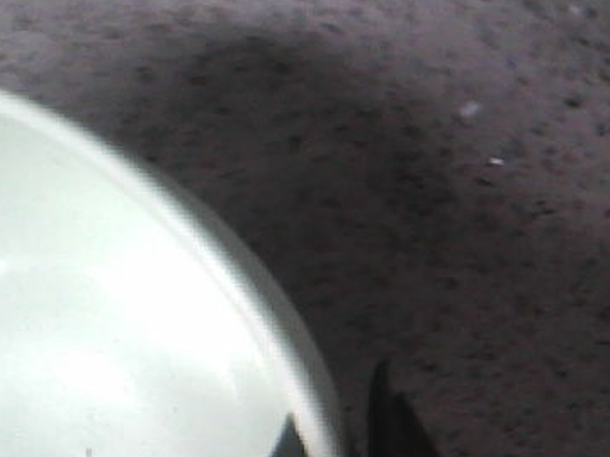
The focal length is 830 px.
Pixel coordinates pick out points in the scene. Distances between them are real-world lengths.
1. How far does the spot at pixel (311, 225) sit from the spot at pixel (243, 364)?
4.0 cm
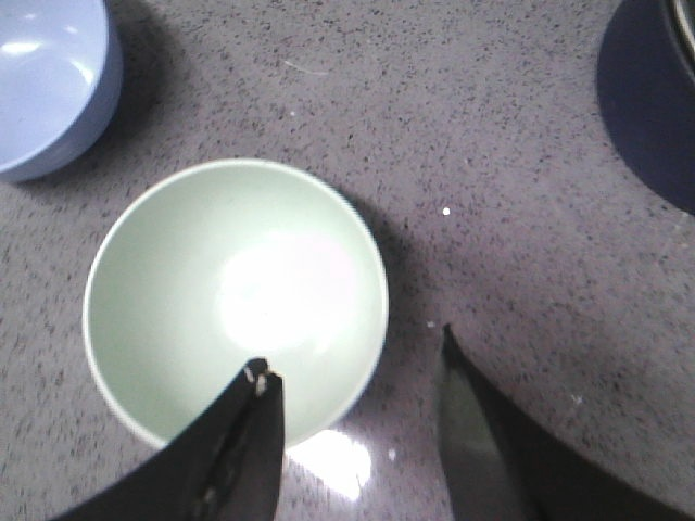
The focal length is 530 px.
2. How far does the spot at pixel (312, 430) sit from the spot at pixel (545, 450)?
15.1 cm
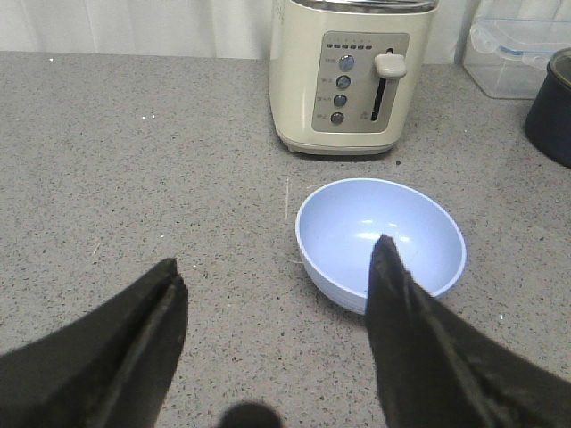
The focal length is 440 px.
3. How far does the spot at pixel (384, 351) sit from the spot at pixel (53, 345)?
7.1 cm
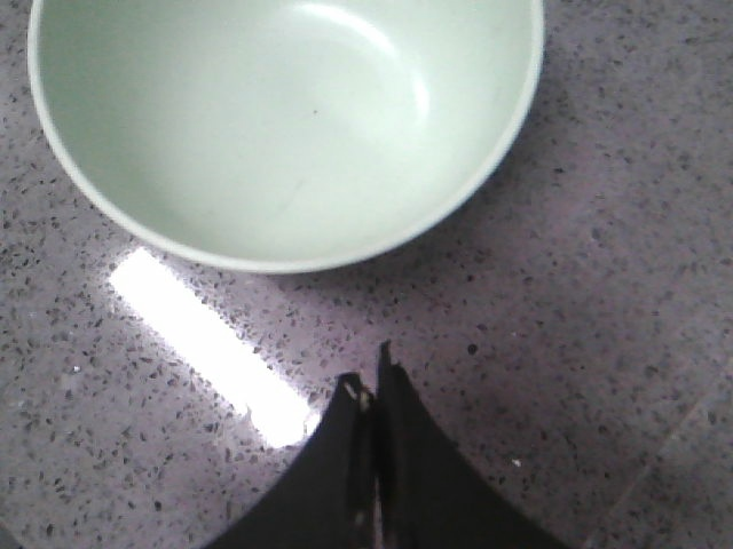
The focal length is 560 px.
4. How far does the spot at pixel (640, 506) sit from the spot at pixel (504, 482)?
4.1 cm
